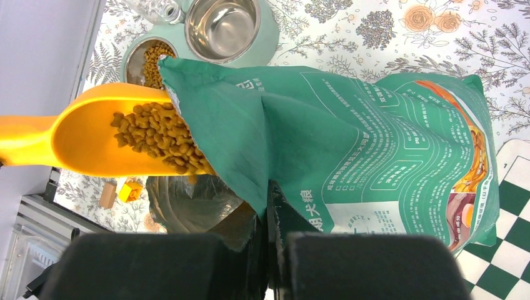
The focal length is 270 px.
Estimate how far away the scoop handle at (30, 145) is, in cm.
15.2
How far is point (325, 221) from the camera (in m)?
0.17
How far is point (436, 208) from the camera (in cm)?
19.9
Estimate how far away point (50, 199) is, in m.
0.62
